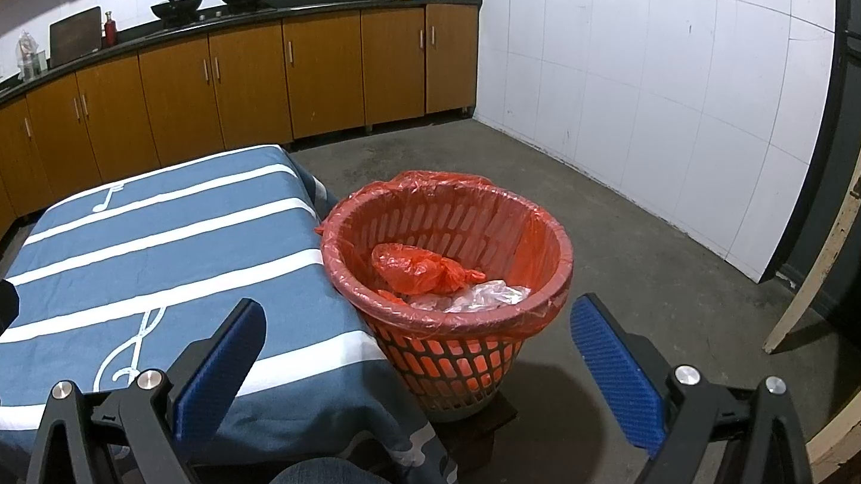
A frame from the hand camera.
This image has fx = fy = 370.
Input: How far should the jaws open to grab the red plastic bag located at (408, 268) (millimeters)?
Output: About 56 millimeters, judging by the image.
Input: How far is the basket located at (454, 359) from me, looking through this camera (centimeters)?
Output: Somewhere near 34.9 centimeters.
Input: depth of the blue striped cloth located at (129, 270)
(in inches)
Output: 13.5 inches.
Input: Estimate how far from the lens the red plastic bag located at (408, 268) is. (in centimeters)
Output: About 45.8 centimeters from the camera.
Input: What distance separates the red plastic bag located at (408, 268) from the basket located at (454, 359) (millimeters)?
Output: Estimated: 142 millimeters.
